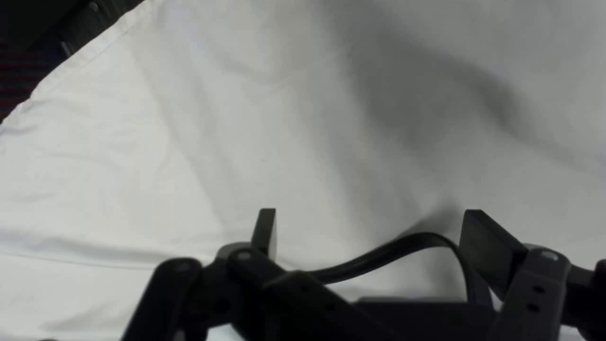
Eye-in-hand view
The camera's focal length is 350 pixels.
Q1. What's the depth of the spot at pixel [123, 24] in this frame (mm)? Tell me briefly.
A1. The depth is 280 mm.

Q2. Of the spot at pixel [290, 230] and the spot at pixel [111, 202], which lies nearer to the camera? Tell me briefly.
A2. That would be the spot at pixel [290, 230].

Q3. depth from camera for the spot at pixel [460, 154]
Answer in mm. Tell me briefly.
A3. Depth: 241 mm.

